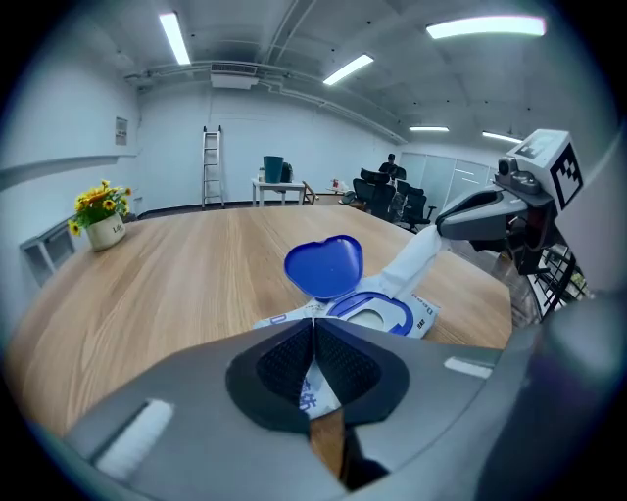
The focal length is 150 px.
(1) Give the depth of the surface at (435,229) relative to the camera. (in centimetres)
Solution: ~14.1 centimetres
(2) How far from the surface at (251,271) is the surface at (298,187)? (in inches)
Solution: ~62.2 inches
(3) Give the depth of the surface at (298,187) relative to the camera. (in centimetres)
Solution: ~163.5 centimetres
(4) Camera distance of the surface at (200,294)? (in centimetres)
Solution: ~17.2 centimetres
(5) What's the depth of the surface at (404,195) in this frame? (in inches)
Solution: ~77.8 inches
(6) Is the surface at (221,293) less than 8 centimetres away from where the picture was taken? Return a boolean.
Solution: false
